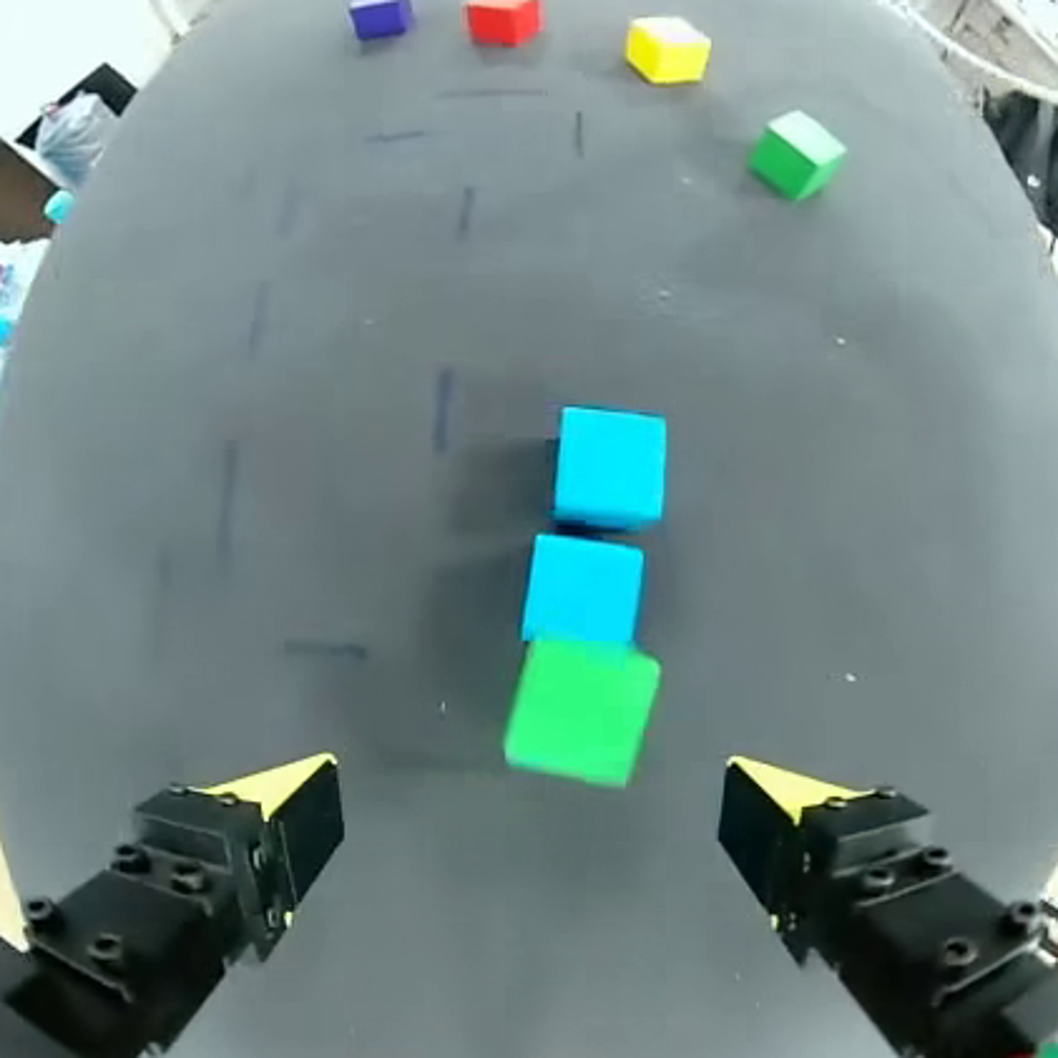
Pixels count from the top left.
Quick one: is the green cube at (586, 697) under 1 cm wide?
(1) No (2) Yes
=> (1) No
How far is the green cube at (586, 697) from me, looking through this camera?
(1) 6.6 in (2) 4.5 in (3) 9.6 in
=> (2) 4.5 in
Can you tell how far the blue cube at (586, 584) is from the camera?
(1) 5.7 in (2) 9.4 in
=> (1) 5.7 in
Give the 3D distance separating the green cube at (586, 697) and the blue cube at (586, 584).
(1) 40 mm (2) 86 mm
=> (1) 40 mm
